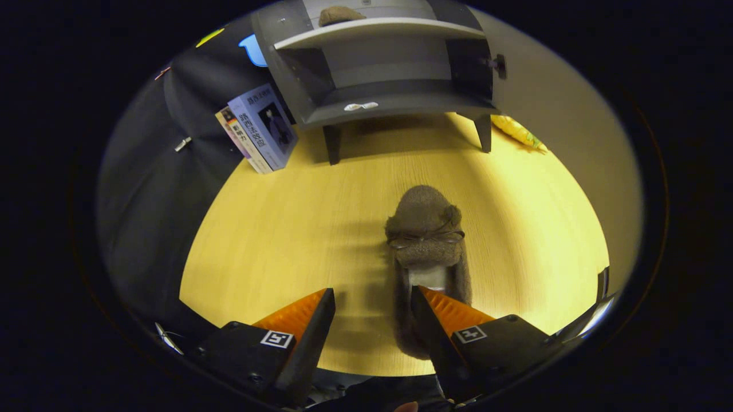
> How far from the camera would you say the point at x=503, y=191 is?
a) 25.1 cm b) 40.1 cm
a)
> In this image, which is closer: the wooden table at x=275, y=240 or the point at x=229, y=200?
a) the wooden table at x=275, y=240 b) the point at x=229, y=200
a)
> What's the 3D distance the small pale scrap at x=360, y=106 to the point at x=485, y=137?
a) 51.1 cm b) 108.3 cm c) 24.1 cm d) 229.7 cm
c)
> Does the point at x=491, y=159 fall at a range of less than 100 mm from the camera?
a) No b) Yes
a)
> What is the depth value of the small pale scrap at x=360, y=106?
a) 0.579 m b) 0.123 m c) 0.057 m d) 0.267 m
d)
